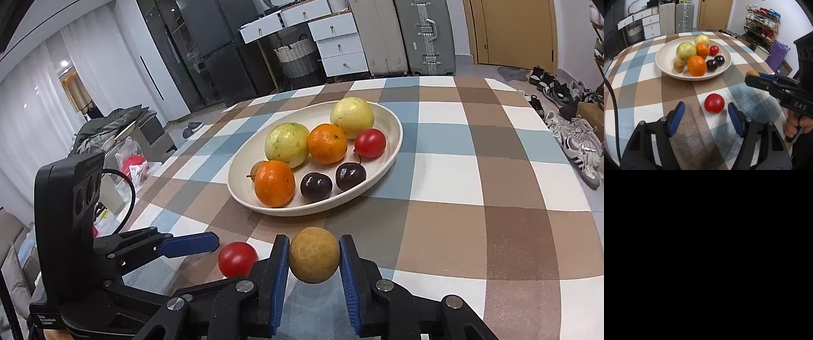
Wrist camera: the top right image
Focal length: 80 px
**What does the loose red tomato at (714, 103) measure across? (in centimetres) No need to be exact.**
About 4 centimetres.

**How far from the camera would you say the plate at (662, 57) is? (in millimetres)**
About 214 millimetres.

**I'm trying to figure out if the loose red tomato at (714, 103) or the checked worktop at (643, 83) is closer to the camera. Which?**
The loose red tomato.

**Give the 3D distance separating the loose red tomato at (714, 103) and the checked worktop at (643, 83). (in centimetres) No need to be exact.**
About 18 centimetres.

